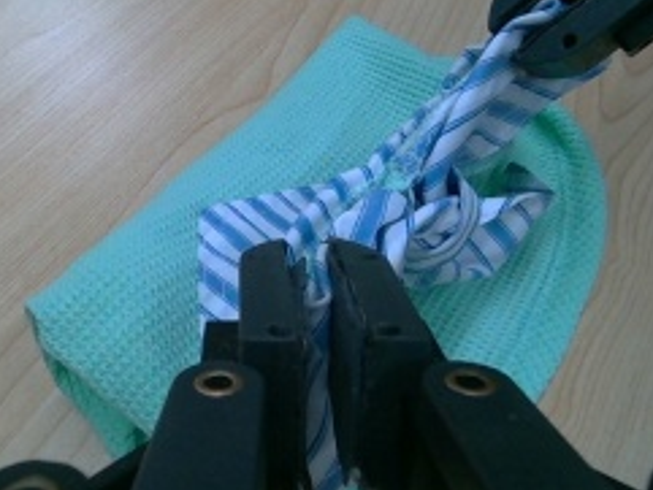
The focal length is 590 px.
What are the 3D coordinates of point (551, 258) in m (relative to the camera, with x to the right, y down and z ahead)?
(0.069, 0.004, 0.194)

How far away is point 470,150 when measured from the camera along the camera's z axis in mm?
140

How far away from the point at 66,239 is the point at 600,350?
6.74 inches

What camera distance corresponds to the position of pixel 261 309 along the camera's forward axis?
81 millimetres

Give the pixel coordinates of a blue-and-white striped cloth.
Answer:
[377,212]

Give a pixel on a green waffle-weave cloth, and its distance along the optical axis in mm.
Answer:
(142, 277), 169 mm

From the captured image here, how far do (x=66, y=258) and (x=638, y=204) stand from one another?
192 mm

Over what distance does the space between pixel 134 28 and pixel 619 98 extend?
197 millimetres

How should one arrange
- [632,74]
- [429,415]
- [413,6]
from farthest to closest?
[413,6] → [632,74] → [429,415]

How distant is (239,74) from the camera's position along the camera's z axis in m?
0.238

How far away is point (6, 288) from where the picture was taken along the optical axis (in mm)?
181

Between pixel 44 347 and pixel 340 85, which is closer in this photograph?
pixel 44 347

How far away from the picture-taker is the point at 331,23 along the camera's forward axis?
0.257m

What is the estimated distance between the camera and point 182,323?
6.55 inches

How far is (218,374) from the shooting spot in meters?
0.071

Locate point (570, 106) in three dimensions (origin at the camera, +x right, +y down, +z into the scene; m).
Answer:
(0.089, -0.051, 0.234)

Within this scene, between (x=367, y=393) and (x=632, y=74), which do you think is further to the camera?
(x=632, y=74)

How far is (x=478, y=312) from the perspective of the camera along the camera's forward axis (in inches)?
7.21

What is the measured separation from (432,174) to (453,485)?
0.063 metres
